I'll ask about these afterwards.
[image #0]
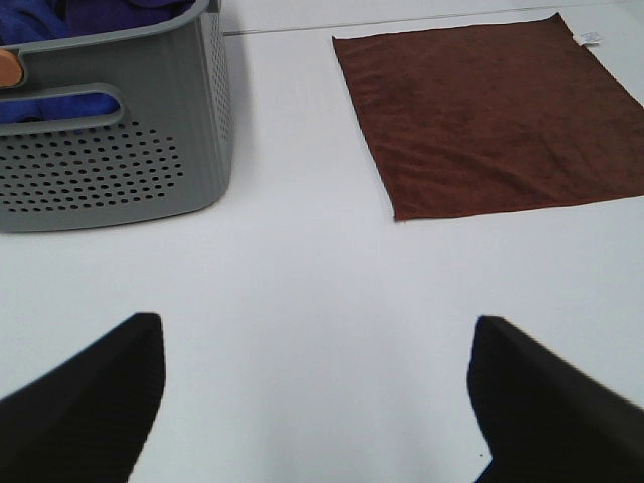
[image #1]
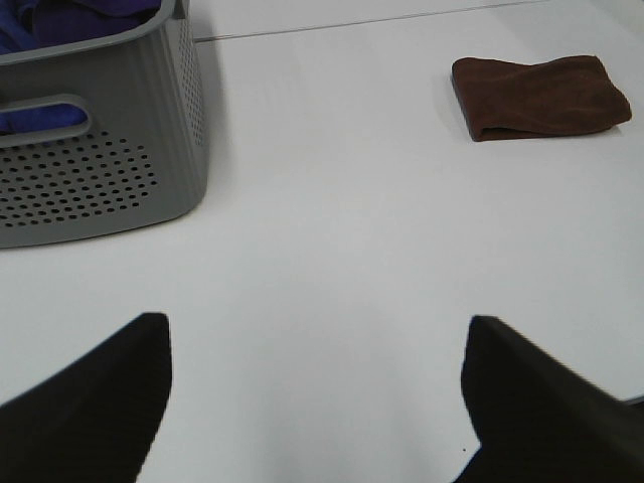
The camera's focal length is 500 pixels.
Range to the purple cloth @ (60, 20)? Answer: ~48.3 centimeters
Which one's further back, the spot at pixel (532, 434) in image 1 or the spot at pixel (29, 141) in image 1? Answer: The spot at pixel (29, 141) in image 1
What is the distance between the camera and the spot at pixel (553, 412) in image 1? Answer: ~8.2 centimeters
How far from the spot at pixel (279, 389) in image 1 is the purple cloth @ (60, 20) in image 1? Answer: ~40.3 centimeters
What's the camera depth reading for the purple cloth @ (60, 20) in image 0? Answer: ~49.3 centimeters
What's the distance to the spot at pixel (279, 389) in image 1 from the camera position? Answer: ~36.5 centimeters
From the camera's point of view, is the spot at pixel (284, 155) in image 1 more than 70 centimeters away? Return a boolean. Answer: False
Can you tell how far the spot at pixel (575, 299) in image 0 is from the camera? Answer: ~41.6 centimeters
